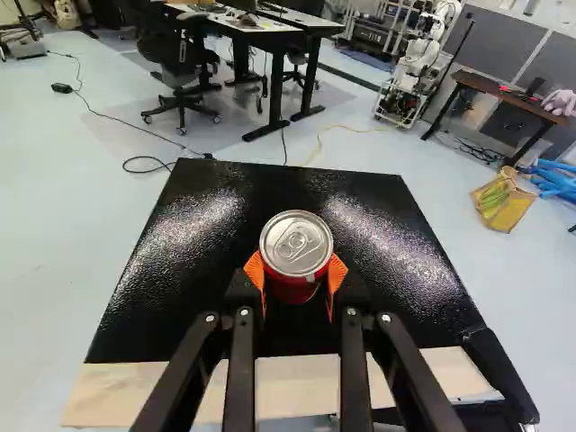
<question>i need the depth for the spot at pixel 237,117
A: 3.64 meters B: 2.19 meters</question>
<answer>B</answer>
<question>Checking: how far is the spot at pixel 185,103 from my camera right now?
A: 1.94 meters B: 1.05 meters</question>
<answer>A</answer>
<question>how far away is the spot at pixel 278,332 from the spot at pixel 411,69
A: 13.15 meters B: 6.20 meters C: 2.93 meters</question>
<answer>C</answer>
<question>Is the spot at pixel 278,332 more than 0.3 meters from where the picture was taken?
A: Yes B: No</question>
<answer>B</answer>
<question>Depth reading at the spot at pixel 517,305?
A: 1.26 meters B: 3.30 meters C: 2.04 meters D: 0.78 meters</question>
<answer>A</answer>
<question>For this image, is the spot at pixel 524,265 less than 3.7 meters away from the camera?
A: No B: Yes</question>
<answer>B</answer>
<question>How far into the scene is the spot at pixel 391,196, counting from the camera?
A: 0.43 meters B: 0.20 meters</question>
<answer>A</answer>
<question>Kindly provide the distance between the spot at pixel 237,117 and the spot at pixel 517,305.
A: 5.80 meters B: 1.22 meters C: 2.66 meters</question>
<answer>C</answer>
